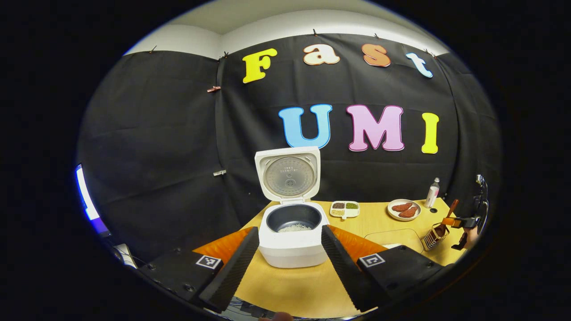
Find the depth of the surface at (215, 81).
approximately 886 millimeters
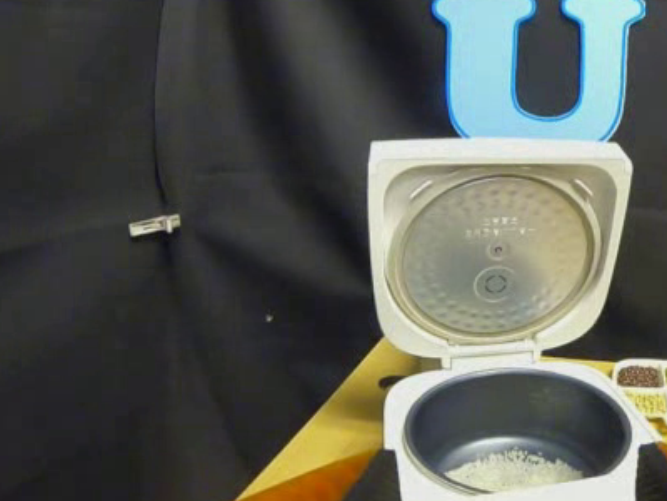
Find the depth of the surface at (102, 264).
approximately 858 millimeters
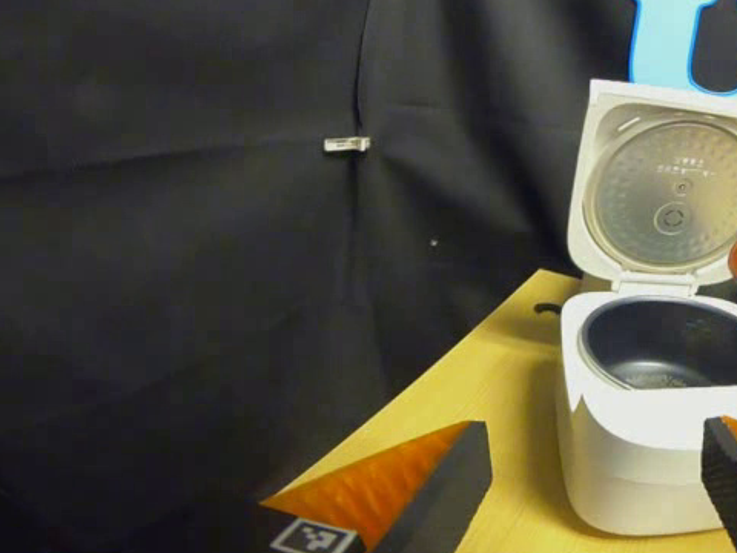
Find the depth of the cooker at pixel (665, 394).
approximately 297 millimeters
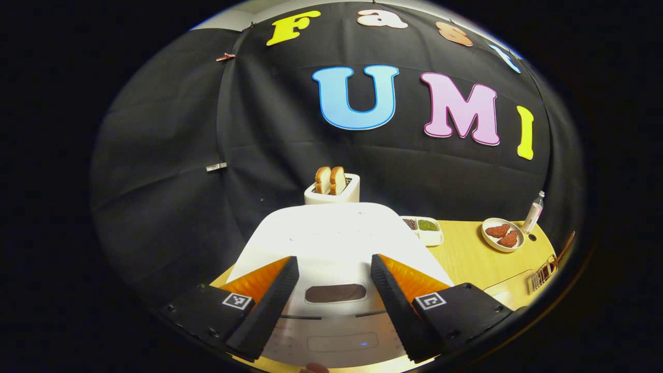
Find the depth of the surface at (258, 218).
approximately 804 millimeters
